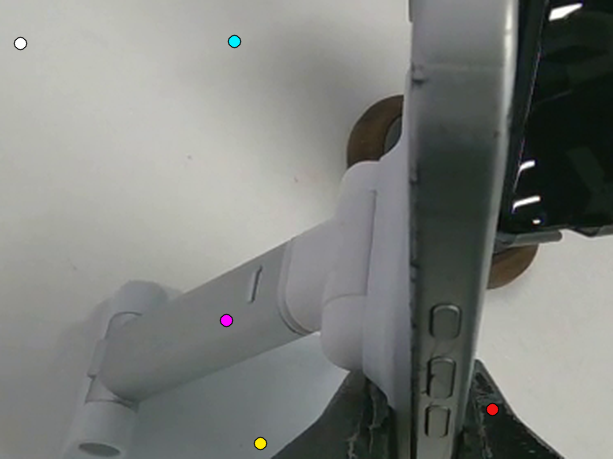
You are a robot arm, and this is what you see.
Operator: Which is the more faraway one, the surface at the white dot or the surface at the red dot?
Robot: The surface at the white dot
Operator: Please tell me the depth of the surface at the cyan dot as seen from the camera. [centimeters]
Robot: Roughly 29.3 cm
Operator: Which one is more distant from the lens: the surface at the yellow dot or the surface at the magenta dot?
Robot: The surface at the yellow dot
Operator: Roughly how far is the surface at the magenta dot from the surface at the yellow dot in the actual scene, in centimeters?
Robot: Roughly 6.9 cm
